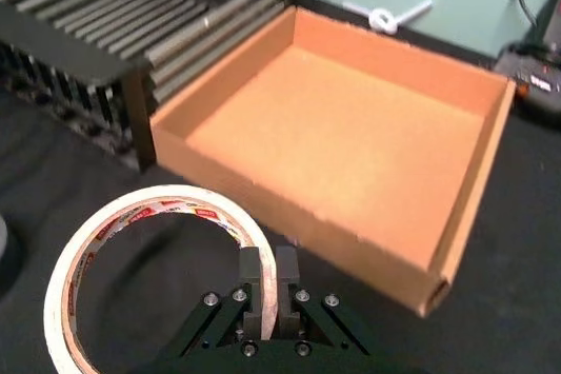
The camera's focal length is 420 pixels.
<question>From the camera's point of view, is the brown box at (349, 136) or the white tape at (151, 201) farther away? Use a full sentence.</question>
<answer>Of the white tape at (151, 201) and the brown box at (349, 136), the one farther from the camera is the brown box.</answer>
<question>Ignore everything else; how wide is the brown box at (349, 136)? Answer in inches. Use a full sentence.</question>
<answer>For the brown box at (349, 136), the width is 8.0 inches.</answer>
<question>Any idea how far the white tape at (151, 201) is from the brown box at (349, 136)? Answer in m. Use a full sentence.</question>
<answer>The white tape at (151, 201) and the brown box at (349, 136) sit about 0.184 meters from each other.</answer>
